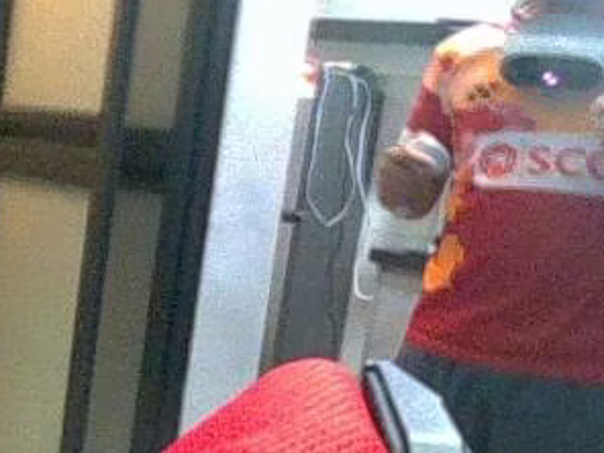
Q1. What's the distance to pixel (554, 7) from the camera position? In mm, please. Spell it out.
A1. One thousand one hundred ninety-two millimetres.

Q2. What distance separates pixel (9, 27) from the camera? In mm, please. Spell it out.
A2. One thousand one hundred sixty millimetres.

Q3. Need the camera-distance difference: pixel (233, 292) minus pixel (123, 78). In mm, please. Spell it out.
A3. One hundred ninety millimetres.

